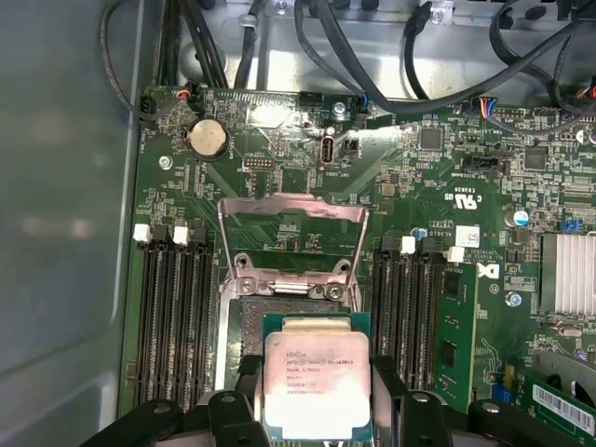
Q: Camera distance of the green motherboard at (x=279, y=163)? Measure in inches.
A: About 8 in.
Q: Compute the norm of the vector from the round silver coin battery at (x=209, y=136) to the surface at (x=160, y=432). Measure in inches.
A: About 6 in.
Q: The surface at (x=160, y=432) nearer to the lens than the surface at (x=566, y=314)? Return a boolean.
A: True
